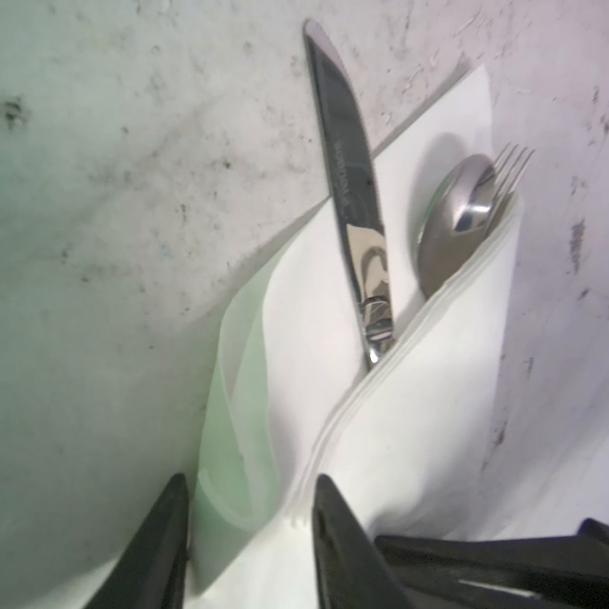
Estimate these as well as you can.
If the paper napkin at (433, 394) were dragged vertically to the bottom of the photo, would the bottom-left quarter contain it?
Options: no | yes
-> no
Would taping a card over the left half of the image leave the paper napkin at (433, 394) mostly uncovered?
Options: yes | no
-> yes
